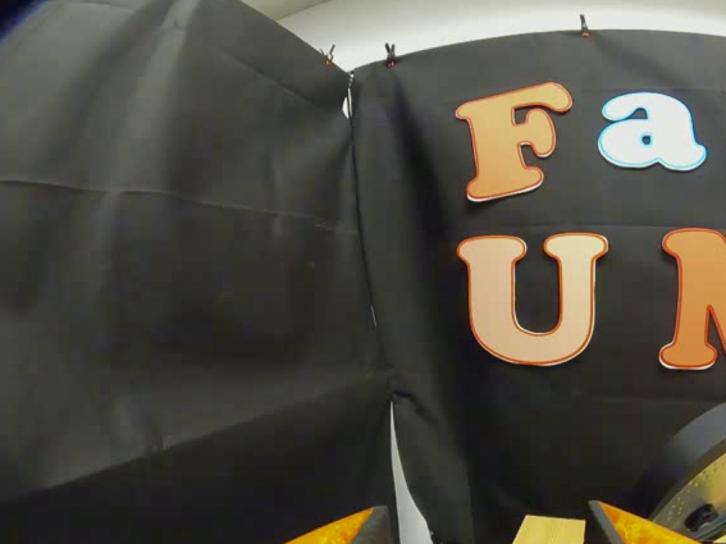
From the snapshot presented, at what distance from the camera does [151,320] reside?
0.532 m

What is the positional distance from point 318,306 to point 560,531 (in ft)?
2.416

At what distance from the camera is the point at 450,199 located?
936 millimetres

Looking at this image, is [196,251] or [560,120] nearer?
[196,251]

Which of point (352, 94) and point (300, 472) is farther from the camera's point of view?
point (352, 94)

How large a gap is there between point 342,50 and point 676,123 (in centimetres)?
102.7

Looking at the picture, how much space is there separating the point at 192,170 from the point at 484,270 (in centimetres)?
63.8

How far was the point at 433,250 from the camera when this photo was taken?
3.193ft

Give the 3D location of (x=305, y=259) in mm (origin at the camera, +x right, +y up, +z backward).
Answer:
(-121, 32, -846)

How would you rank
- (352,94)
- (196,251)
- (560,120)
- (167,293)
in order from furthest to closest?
(352,94) > (560,120) > (196,251) > (167,293)

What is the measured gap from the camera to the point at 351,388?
0.844 m

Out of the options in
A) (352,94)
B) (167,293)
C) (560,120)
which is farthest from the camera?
(352,94)

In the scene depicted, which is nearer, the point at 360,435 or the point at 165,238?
the point at 165,238

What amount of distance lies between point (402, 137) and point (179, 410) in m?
0.889

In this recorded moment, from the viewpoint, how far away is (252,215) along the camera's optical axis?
75.0 cm

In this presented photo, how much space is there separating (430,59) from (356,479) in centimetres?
123.7

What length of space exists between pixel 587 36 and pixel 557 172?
48.0cm

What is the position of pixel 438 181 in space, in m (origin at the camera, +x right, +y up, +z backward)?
(0.171, 0.252, -0.957)

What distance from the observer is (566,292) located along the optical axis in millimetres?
743

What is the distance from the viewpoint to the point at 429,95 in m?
0.998

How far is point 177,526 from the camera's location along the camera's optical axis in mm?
435

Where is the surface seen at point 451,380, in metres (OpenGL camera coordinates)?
(0.212, -0.303, -0.950)

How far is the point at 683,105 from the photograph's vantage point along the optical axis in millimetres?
630
